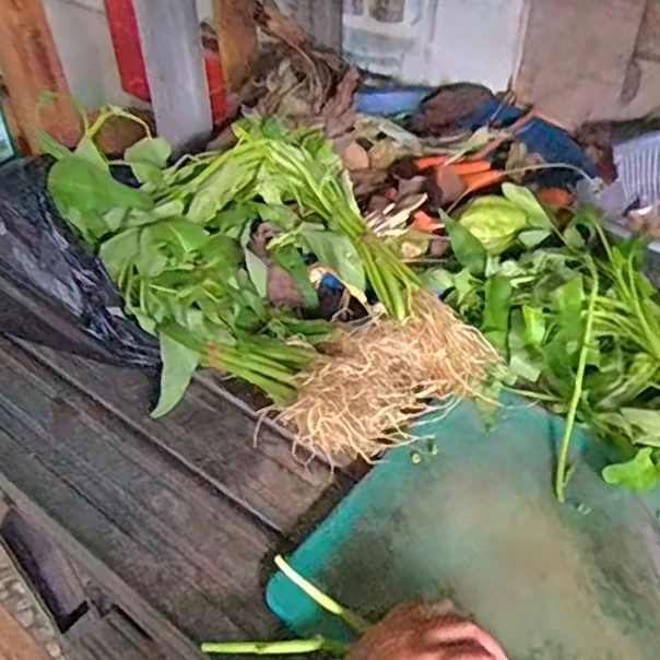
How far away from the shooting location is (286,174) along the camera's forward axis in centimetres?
75.7

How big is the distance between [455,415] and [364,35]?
0.683 meters

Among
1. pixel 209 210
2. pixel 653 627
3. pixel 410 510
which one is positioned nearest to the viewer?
pixel 653 627

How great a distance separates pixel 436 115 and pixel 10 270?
0.662 metres

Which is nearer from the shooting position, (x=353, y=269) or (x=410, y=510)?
(x=410, y=510)

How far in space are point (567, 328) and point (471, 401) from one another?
4.89 inches

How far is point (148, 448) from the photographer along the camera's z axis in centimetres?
62.2

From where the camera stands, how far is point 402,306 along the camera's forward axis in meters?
0.683

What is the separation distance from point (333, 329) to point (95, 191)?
245 millimetres

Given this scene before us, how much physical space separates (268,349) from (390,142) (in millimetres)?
401

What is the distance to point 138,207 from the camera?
2.130ft

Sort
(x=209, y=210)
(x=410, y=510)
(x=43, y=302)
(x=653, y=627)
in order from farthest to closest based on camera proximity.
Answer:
(x=209, y=210)
(x=43, y=302)
(x=410, y=510)
(x=653, y=627)

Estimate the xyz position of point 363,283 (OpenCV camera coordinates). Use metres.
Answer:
(0.035, -0.049, 0.720)

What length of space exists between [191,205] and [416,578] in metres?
0.398

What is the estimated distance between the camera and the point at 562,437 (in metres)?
0.600

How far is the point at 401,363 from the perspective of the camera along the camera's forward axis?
2.085 feet

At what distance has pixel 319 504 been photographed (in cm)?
57.4

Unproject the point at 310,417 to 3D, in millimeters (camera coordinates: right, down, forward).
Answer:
(-15, 70, 547)

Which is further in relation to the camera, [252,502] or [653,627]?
[252,502]

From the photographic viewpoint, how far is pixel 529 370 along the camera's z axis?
2.169 ft

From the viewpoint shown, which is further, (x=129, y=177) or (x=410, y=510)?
(x=129, y=177)

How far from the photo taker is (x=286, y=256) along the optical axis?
0.732 m

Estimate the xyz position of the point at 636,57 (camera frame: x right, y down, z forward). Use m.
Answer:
(0.397, -0.353, 0.888)
